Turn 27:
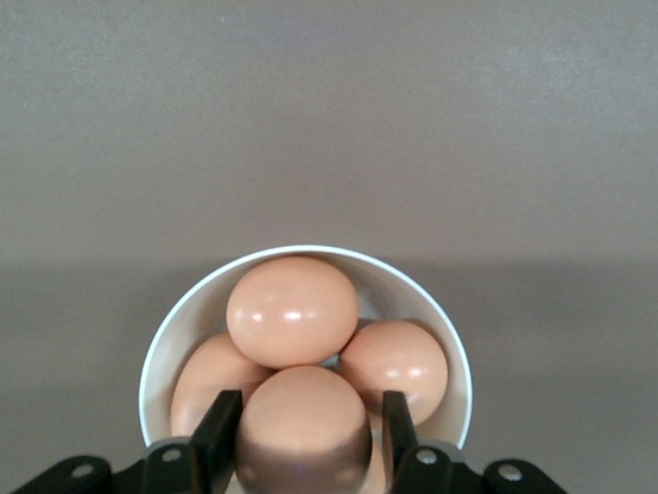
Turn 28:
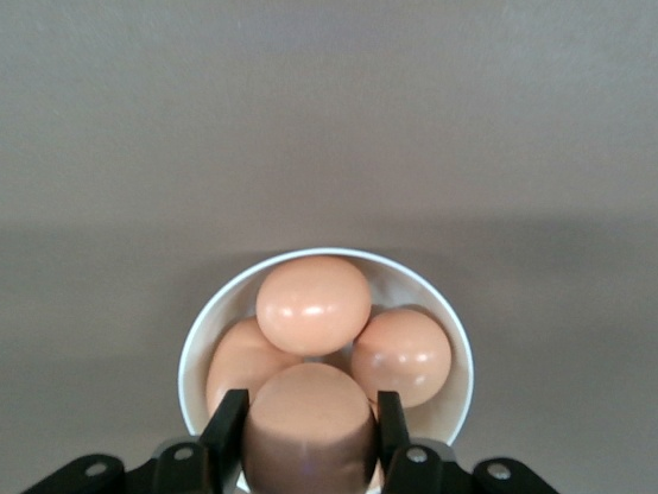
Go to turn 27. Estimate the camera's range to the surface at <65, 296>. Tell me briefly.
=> About 198 mm from the camera.
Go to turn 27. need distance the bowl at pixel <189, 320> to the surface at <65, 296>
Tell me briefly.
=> About 65 mm.
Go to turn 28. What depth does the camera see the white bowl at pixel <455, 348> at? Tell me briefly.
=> Its depth is about 198 mm.
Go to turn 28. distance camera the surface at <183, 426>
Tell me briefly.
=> I'd say 234 mm.
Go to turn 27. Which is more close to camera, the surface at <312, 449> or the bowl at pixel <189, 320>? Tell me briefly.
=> The surface at <312, 449> is the nearer one.
